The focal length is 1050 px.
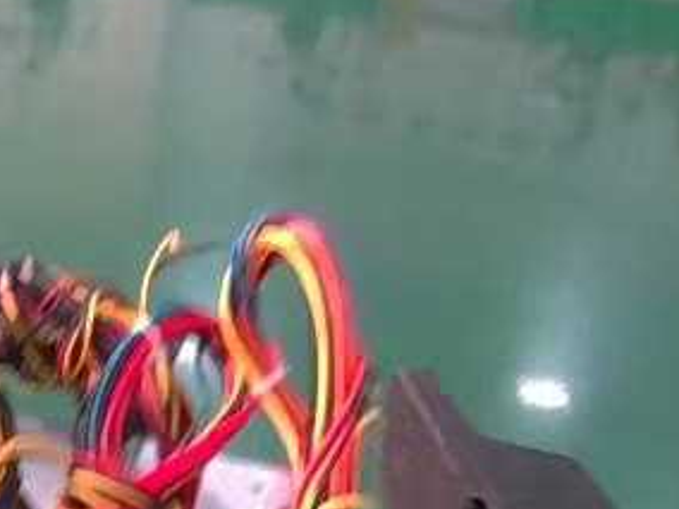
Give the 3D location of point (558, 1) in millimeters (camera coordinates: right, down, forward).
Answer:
(926, -1120, 5193)

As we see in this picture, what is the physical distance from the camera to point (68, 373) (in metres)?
0.412

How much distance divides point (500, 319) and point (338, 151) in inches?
37.09

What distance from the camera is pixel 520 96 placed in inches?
163.08

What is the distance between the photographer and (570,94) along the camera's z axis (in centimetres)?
420.6

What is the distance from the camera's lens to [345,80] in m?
4.043

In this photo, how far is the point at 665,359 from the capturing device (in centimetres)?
277.9

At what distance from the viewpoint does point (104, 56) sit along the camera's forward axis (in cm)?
388.7

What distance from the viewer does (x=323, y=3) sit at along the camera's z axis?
15.619 ft

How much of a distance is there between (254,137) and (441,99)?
2.723 ft

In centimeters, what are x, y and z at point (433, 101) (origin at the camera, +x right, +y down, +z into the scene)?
(30.4, -53.5, 397.9)

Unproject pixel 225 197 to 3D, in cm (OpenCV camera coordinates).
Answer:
(-34.0, -16.7, 310.5)

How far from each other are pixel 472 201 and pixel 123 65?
1.386 meters

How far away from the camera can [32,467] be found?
0.343 m

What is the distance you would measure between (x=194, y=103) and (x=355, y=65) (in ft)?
2.573

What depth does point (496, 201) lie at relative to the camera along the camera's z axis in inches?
133.02
